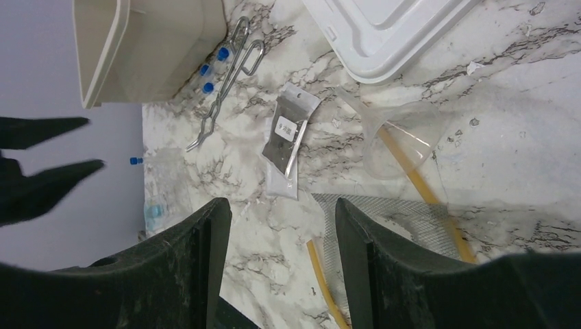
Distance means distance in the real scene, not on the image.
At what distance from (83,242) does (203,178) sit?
443 millimetres

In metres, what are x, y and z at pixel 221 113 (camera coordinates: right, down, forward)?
(-0.106, -0.080, 0.448)

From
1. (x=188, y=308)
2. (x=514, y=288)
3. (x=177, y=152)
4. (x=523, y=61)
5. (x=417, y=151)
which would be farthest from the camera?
(x=177, y=152)

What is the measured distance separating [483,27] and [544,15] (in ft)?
0.102

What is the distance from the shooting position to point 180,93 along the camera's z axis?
1.814 feet

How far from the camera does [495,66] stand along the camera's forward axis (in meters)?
0.192

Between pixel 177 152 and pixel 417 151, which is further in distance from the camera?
pixel 177 152

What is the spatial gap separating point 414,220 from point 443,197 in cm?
2.9

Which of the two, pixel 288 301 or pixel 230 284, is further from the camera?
pixel 230 284

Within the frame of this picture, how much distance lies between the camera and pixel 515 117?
0.608ft

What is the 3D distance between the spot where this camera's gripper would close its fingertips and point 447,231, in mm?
137

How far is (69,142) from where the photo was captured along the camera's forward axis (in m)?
0.676

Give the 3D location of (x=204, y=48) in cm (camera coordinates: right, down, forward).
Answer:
(-12.8, -17.2, 43.1)

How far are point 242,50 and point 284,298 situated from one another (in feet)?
1.065

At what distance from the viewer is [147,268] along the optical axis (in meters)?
0.067

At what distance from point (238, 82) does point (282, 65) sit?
0.093m

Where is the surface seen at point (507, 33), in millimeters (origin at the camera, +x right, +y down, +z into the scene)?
(137, -84, 186)

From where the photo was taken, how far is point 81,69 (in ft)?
1.686

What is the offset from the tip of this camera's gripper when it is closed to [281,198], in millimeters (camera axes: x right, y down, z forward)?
(-8, 20, 208)

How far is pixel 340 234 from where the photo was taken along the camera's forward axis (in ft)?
0.426

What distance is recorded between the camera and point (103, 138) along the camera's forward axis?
0.723 m

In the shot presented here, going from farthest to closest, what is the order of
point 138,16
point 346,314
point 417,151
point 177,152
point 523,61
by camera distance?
point 177,152 → point 138,16 → point 346,314 → point 417,151 → point 523,61

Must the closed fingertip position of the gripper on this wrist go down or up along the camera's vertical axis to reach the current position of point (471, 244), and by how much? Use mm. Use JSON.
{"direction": "down", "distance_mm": 36}

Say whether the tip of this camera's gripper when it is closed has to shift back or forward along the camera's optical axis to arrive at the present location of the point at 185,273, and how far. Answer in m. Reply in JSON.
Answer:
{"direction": "back", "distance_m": 0.062}

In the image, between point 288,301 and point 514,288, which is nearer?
point 514,288

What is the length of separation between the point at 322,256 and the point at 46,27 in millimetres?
758

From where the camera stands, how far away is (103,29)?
55.3 cm
